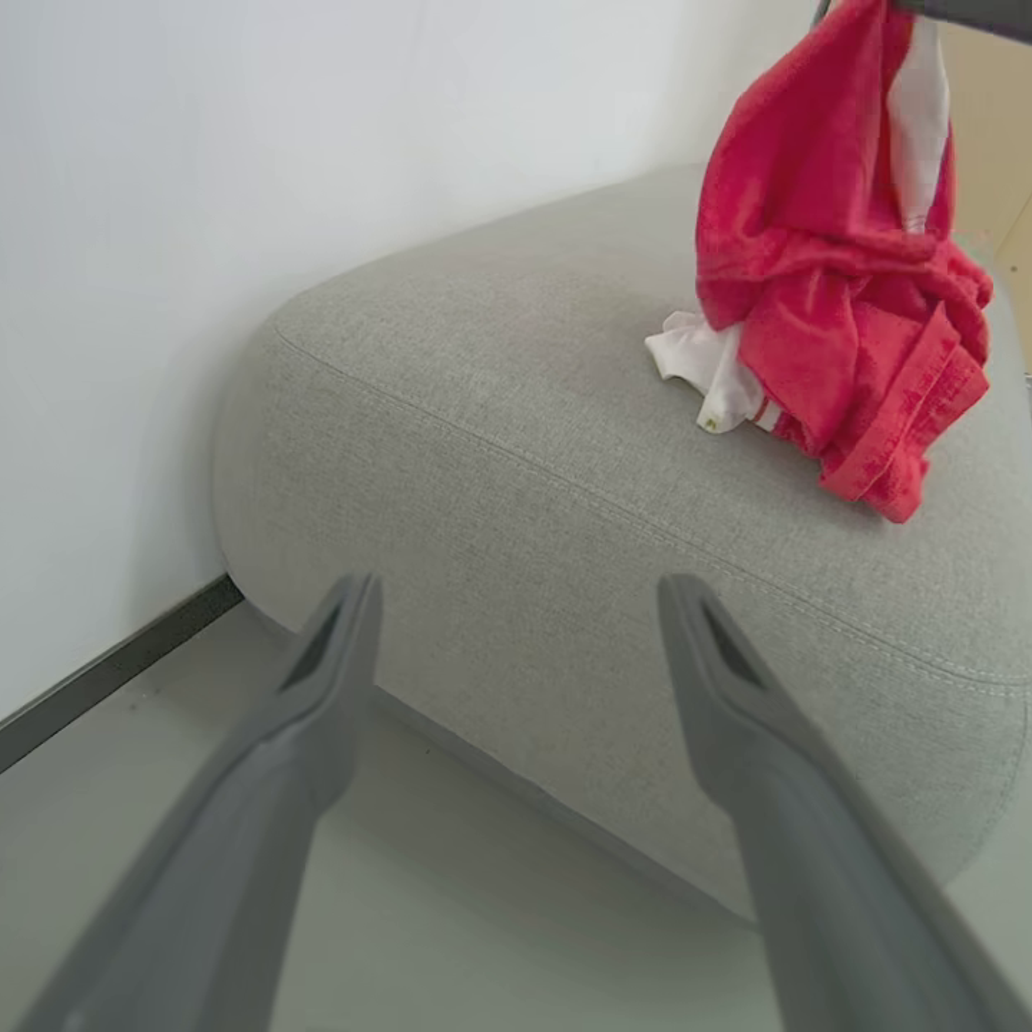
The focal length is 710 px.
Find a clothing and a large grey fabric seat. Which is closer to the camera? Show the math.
Clothing: pixel (856, 295), depth ≈ 34.9 cm
Large grey fabric seat: pixel (467, 453), depth ≈ 39.8 cm
Compare the depths: 34.9 < 39.8
Closer: clothing
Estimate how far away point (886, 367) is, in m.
0.34
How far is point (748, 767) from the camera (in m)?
0.08
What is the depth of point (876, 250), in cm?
33.5
